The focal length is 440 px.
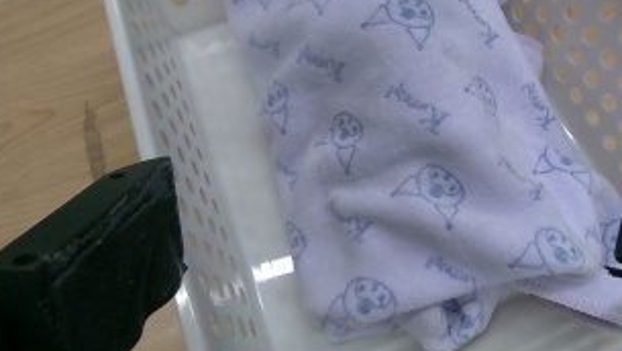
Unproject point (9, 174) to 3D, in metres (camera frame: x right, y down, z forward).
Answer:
(-0.171, -0.001, 0.267)

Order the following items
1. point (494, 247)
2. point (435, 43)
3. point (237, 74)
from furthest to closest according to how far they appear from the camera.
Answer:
1. point (237, 74)
2. point (435, 43)
3. point (494, 247)

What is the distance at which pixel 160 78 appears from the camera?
21.5cm

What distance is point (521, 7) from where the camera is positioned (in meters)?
0.237

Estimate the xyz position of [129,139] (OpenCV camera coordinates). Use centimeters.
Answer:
(-10.5, -2.1, 26.7)

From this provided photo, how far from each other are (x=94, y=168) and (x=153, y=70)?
0.085 metres

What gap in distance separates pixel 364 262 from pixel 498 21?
0.131 meters

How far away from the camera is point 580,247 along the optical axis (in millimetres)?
165

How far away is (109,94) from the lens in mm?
281

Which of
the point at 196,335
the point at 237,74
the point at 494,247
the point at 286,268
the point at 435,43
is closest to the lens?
the point at 196,335

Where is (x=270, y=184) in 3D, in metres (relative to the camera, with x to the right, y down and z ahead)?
(-0.022, 0.005, 0.244)

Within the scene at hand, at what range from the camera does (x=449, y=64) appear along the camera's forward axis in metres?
0.183

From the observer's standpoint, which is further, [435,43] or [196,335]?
[435,43]

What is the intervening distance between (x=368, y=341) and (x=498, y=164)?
103 millimetres

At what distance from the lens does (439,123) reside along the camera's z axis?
17.4 cm

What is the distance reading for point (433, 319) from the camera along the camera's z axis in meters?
0.179

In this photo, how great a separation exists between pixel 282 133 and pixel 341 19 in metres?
0.063

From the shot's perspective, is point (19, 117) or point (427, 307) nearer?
point (427, 307)

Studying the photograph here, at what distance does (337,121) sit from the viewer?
203mm

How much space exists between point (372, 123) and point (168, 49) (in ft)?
0.443

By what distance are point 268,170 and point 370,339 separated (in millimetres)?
103

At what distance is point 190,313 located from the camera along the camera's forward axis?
0.469 ft

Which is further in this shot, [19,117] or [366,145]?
[19,117]
